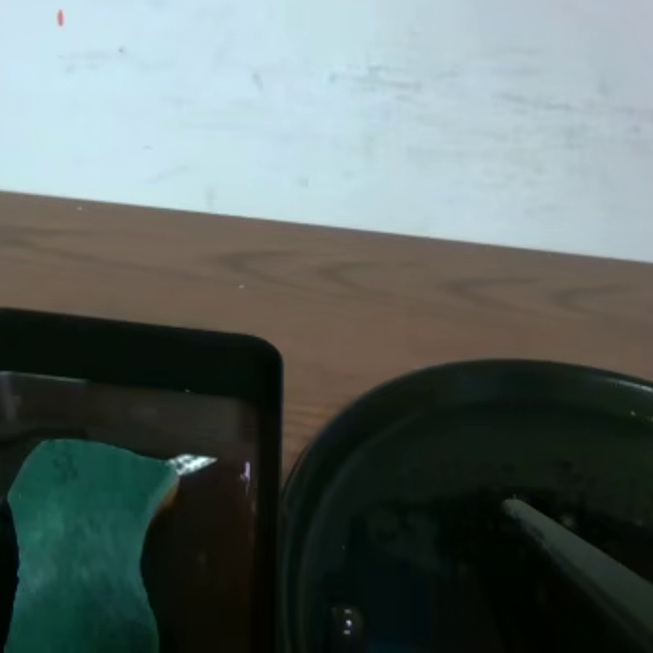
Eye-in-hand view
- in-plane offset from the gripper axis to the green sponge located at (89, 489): left 3 in / down 4 in
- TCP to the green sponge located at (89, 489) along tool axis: 5 in
